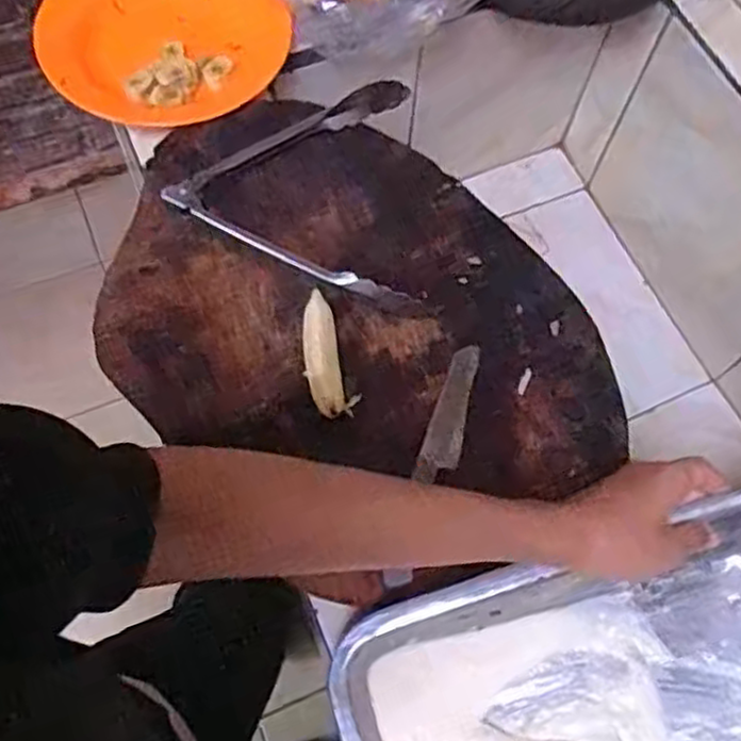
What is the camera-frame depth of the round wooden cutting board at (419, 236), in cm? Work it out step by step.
Edges: (92, 326), (625, 407)
True span across the line of sight ≈ 38.8 cm
Apparent span = √((625 - 92)² + (407 - 326)²) = 539 px
Focal length ≈ 770 px
Depth = focal length · true span / apparent span = 770 · 38.8 / 539 = 55.4 cm
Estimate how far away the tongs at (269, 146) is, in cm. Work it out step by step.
Edges: (161, 190), (422, 308)
True span across the line of sight ≈ 21.9 cm
Apparent span = √((422 - 161)² + (308 - 190)²) = 286 px
Depth = focal length · true span / apparent span = 770 · 21.9 / 286 = 59.0 cm
